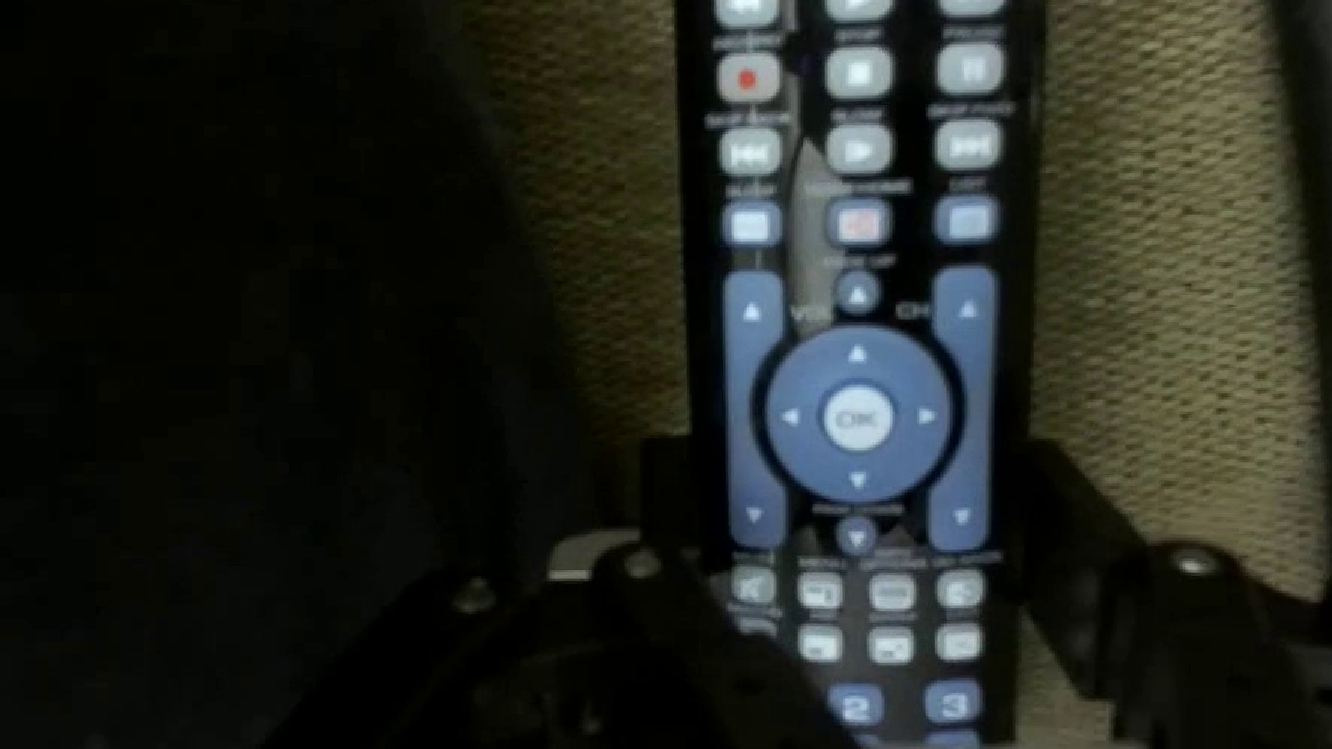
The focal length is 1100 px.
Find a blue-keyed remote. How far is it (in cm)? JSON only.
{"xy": [859, 278], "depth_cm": 14.1}
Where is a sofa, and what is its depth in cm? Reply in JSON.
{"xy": [1167, 205], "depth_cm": 20.6}
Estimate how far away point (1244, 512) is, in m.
0.220
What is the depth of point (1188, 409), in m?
0.216
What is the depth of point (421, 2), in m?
0.148
